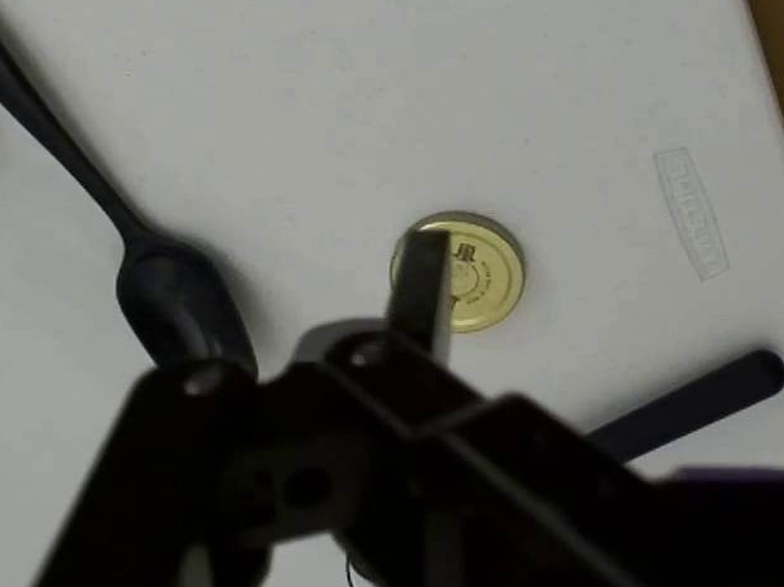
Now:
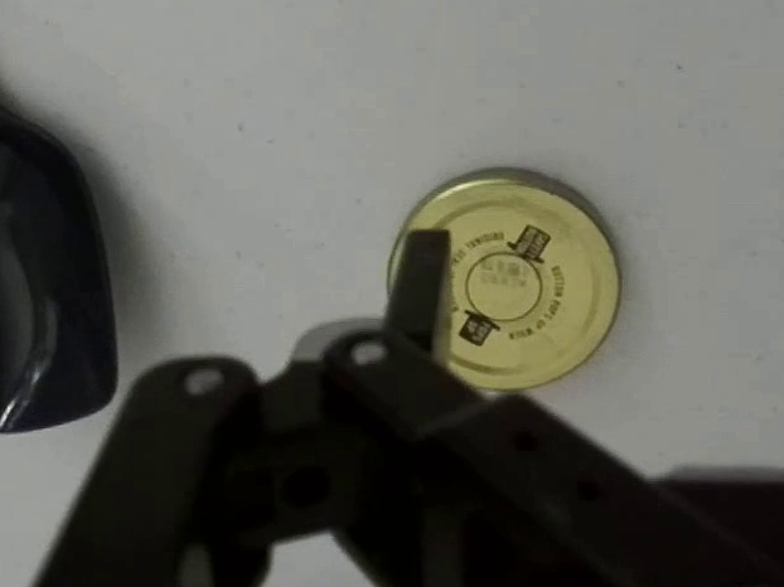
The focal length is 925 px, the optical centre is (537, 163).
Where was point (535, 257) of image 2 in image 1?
[469, 259]
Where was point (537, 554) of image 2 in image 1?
on the gripper
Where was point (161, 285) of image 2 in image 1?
[268, 309]
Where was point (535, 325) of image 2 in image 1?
[479, 294]
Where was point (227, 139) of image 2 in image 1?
[284, 226]
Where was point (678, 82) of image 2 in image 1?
[529, 149]
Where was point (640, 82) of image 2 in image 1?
[507, 153]
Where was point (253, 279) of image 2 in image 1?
[318, 296]
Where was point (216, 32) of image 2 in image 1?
[264, 173]
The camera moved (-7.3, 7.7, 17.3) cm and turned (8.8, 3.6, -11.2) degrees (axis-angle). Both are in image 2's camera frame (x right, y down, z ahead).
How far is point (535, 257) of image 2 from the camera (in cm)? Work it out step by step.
Same point in image 1: (469, 259)
Lens distortion: small
Without the rotation = (469, 259) rotated by (-8.8, -3.6, 11.2) degrees = (376, 385)
Shift in x = 376 - 535 = -159 px
Pixels from centre = 376 - 537 = -161 px
Depth = (focal length × move right - pixels from centre × move ahead) / shift = (925 × (-7.3) - (-161) × 17.3) / (-159) = (-6752.5 - (-2785.3)) / (-159) = -3967.2 / (-159) = 25.0 cm
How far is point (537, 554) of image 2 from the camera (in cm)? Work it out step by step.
Same point in image 1: it moves with the camera, so can't triangulate
Depth ≈ 8.2 cm
